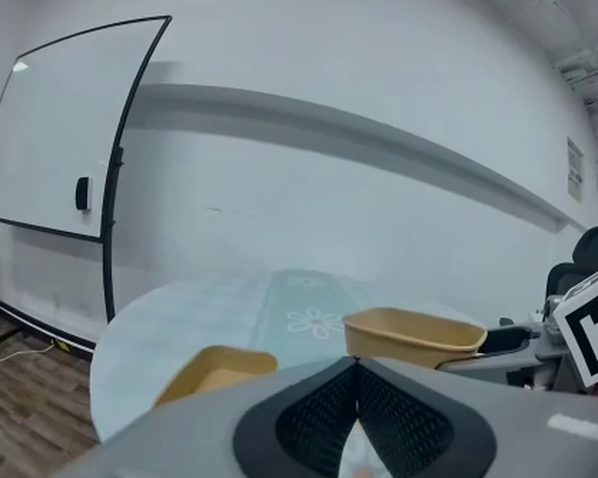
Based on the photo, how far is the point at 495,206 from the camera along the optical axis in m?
1.041

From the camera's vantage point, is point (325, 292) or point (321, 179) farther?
point (321, 179)

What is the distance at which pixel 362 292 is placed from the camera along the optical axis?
79.6 centimetres

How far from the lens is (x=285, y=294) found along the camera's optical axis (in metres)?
0.698

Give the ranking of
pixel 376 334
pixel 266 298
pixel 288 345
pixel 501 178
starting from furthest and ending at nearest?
pixel 501 178 → pixel 266 298 → pixel 288 345 → pixel 376 334

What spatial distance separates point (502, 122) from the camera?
0.863 metres

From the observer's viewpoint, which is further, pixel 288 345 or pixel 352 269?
pixel 352 269

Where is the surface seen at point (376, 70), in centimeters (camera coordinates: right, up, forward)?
(32.1, 80.8, 83.5)

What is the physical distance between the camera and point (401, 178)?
1.018m

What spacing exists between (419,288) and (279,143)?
106.5 cm

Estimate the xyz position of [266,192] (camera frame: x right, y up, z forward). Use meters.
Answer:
(-0.151, 0.214, 1.012)

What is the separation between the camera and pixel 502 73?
2.758 feet

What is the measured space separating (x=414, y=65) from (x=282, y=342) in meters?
1.326

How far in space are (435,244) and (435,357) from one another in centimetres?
110.2

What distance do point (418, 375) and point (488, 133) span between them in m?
1.453

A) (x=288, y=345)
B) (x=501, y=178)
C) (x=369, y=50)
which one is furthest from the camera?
(x=501, y=178)

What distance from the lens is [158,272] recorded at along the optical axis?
3.370 ft

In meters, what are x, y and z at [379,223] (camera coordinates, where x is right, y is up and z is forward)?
(0.404, 0.080, 1.034)

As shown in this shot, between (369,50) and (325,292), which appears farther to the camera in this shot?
(369,50)

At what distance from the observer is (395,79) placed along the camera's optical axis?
840 millimetres

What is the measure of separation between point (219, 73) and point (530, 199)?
206.8 cm

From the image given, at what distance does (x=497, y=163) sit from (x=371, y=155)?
77.1 cm

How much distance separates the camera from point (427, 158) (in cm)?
101.2
